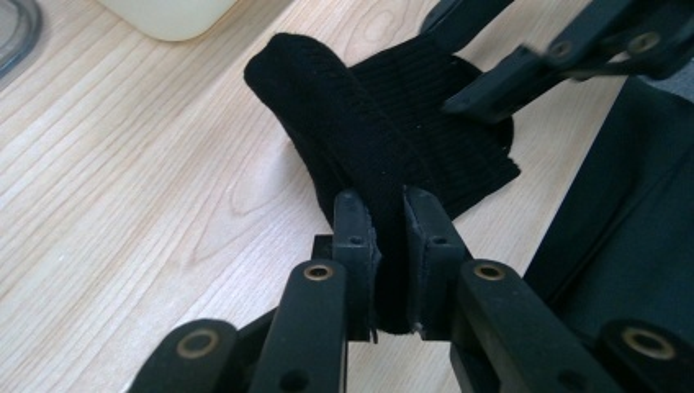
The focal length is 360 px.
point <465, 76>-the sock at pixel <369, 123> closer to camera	the sock at pixel <369, 123>
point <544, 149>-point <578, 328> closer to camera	point <544, 149>
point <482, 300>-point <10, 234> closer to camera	point <482, 300>
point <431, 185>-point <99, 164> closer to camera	point <431, 185>
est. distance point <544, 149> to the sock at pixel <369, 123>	13 centimeters
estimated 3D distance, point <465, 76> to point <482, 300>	14 centimeters
